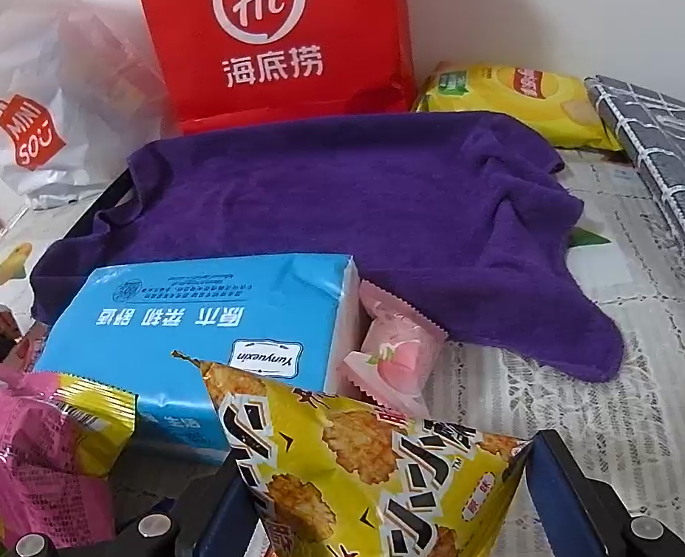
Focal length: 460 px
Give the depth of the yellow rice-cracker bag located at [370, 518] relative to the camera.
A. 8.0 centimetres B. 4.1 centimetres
A
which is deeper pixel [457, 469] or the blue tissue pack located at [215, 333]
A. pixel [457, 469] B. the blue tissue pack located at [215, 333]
B
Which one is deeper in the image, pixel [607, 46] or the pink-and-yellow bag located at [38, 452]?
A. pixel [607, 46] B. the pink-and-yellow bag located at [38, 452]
A
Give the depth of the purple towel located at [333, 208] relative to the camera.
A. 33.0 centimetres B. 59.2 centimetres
A
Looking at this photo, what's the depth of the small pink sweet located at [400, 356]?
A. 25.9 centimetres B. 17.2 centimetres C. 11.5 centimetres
B
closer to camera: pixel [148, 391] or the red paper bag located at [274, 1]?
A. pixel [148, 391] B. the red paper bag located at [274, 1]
A
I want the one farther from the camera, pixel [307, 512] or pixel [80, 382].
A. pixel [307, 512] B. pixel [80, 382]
B
